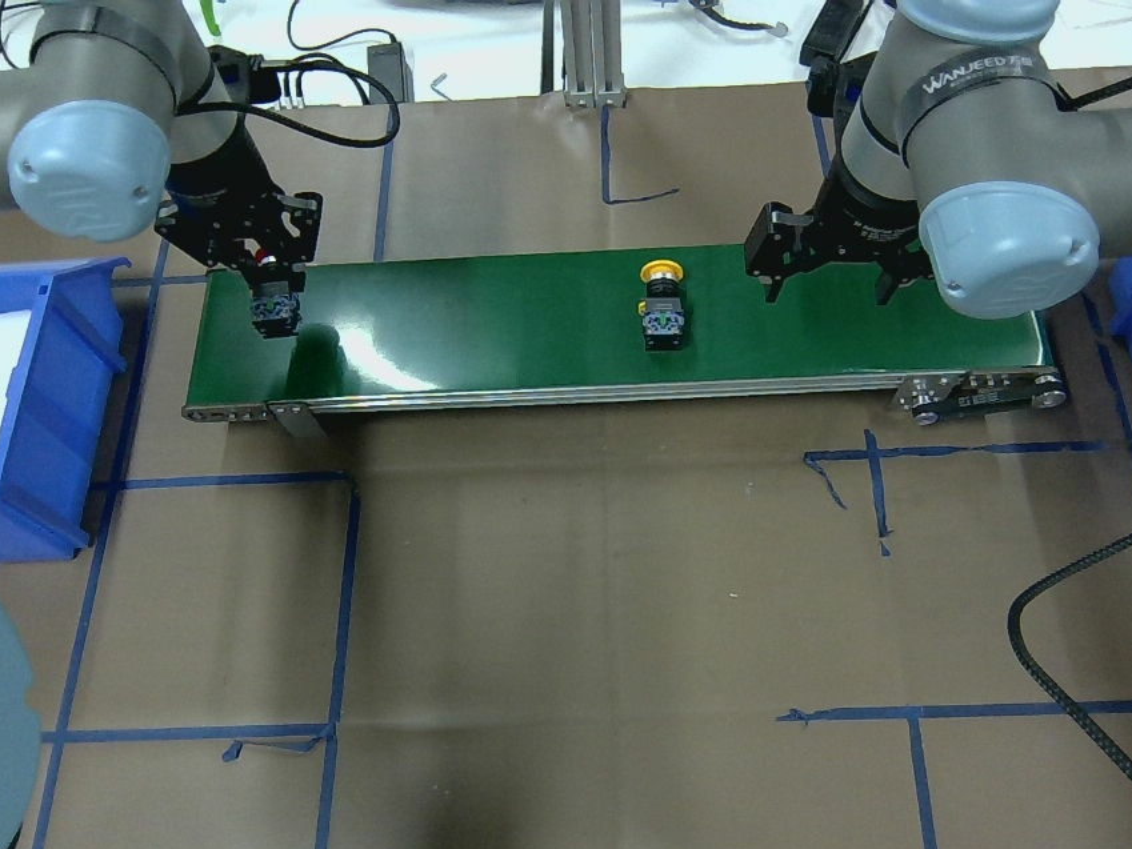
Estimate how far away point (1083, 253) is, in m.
0.44
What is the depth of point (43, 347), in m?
0.83
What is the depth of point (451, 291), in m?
0.90
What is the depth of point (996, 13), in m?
0.45
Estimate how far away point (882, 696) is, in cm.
78.2
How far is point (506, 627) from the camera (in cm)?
82.9
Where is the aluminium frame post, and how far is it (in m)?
(592, 40), 0.986 m
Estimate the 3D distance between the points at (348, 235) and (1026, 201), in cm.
76.2
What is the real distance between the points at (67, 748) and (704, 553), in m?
0.58
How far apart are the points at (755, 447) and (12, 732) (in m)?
0.69
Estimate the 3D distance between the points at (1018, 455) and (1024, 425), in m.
0.03
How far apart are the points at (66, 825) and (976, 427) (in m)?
0.87
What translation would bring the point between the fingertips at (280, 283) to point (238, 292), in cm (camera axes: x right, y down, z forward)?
-6.5, -0.6, 7.1
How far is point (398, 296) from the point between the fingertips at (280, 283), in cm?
11.2
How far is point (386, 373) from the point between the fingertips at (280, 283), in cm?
12.1
